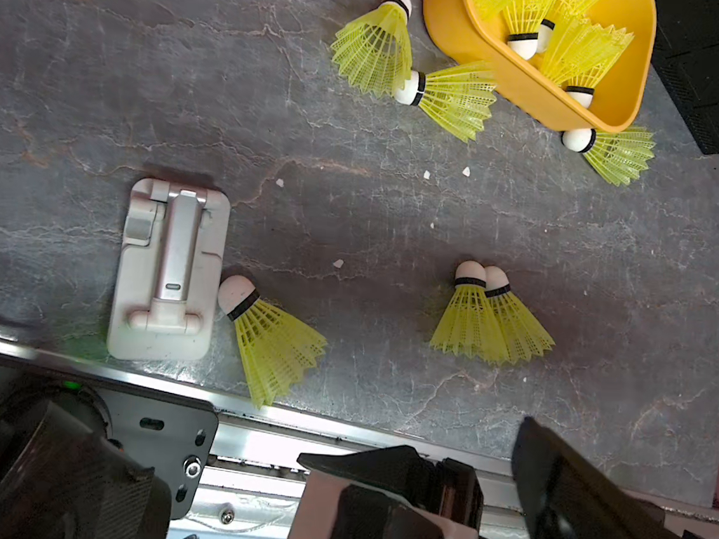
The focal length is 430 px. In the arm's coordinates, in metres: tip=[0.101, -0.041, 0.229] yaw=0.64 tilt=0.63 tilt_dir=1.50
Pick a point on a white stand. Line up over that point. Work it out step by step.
White stand: pixel (168, 267)
Spot straight below the gripper: (179, 293)
Offset right in the picture: about -0.007 m
Offset up in the picture: about 0.016 m
Picture right, in the arm's axes = (cos(yaw), sin(yaw)) = (cos(0.64), sin(0.64)) = (0.802, 0.597)
Picture up, in the arm's axes = (-sin(yaw), cos(yaw)) = (-0.597, 0.802)
Move = offset right * picture right + offset up * picture up = -0.007 * (0.802, 0.597) + 0.016 * (-0.597, 0.802) = (-0.015, 0.009) m
Target = tip + move = (0.101, -0.041) + (-0.015, 0.009) = (0.086, -0.032) m
Length of the move = sqrt((-0.015)^2 + 0.009^2) = 0.017 m
Lined up to begin with (within 0.02 m)? 0.017 < 0.02, so yes
